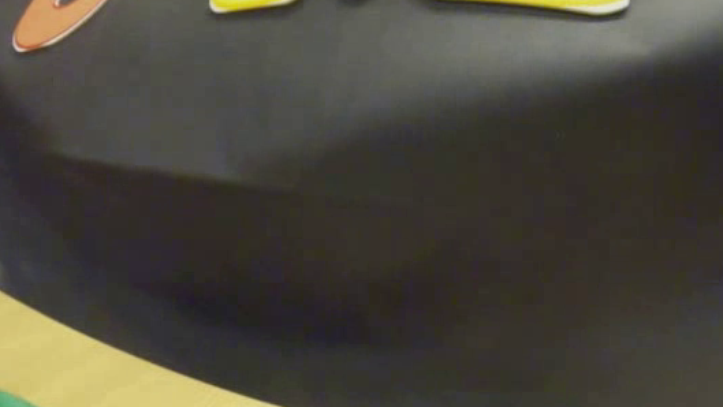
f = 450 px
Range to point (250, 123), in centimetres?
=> around 32.5 cm
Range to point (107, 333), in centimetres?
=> around 42.1 cm
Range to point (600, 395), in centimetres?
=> around 25.8 cm
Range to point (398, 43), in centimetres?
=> around 28.2 cm
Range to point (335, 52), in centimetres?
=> around 30.0 cm
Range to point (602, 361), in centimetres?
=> around 25.7 cm
